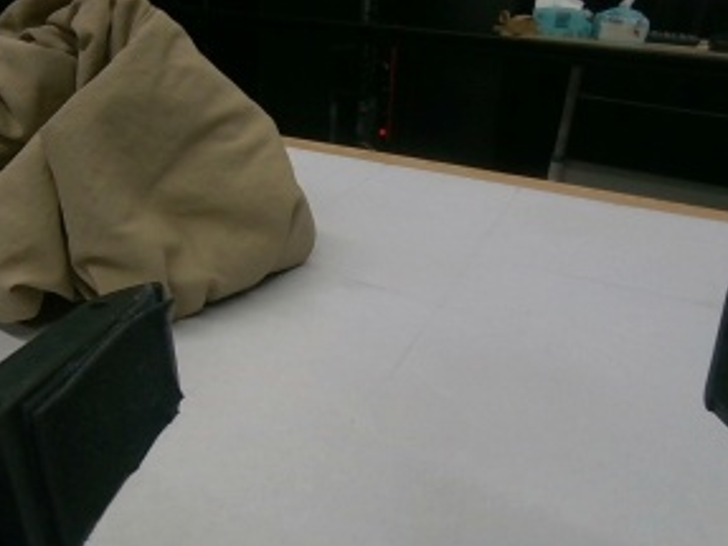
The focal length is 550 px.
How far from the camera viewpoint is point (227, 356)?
258 millimetres

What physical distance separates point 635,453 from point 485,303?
0.12m

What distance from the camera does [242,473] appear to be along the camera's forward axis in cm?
19.7

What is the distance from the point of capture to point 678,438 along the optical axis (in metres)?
0.22

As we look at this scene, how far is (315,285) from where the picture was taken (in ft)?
1.05

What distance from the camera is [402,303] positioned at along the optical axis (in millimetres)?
305

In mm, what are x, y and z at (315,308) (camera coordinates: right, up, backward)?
(-25, -19, -298)

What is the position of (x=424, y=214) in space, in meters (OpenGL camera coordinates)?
(0.047, 0.045, -0.424)

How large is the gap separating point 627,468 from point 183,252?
9.02 inches

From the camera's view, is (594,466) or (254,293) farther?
(254,293)

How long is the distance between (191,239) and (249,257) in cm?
3.1

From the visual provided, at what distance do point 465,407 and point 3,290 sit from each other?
0.712 ft

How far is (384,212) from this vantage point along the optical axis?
1.395 feet

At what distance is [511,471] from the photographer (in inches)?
7.95

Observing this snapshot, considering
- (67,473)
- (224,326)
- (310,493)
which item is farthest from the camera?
(224,326)

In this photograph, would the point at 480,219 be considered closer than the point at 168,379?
No

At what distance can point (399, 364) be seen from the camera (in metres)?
0.26

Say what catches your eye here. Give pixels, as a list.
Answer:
- jacket (74,158)
